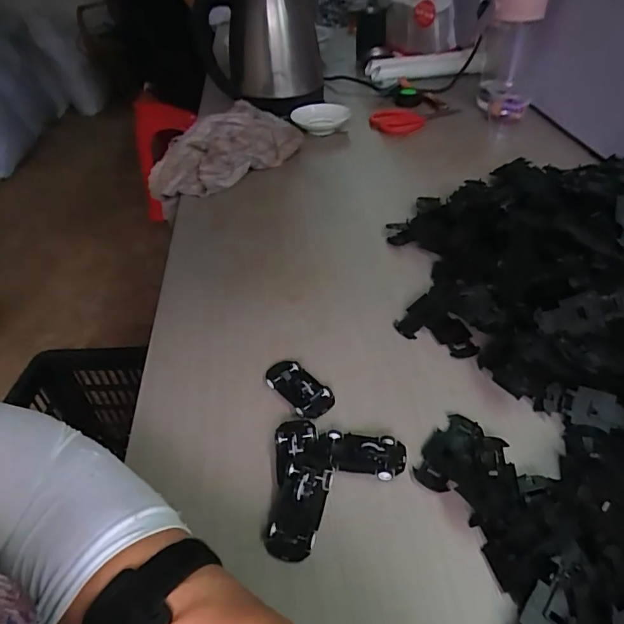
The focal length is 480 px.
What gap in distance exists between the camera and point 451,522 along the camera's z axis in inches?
12.02

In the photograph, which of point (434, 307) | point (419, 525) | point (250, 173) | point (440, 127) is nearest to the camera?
point (419, 525)

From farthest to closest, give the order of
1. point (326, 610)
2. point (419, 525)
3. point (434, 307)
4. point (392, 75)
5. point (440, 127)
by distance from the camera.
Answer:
1. point (392, 75)
2. point (440, 127)
3. point (434, 307)
4. point (419, 525)
5. point (326, 610)

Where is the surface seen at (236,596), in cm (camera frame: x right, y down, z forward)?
(-3.6, 13.4, 22.6)

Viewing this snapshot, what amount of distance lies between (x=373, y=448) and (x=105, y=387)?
740mm

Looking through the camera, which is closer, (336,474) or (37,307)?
(336,474)

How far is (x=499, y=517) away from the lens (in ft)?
0.94

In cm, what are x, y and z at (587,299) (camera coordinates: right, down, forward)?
(20.0, -0.9, 34.9)

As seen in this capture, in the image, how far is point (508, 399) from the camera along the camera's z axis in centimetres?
37.3

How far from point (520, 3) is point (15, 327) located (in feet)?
5.34

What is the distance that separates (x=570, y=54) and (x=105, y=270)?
1425mm

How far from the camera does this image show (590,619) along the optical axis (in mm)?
243

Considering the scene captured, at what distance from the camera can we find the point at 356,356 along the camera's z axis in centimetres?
41.5

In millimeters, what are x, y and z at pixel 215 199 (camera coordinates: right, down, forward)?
(-125, -145, 623)

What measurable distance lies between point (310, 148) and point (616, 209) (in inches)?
17.40

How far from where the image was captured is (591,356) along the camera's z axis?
349 millimetres

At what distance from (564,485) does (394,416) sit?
0.386 feet

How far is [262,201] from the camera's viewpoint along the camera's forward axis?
613mm

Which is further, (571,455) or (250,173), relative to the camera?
(250,173)

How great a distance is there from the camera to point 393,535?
30.2cm

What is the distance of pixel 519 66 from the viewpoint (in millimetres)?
799

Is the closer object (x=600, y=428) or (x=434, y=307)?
(x=600, y=428)

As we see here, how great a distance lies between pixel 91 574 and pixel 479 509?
8.66 inches
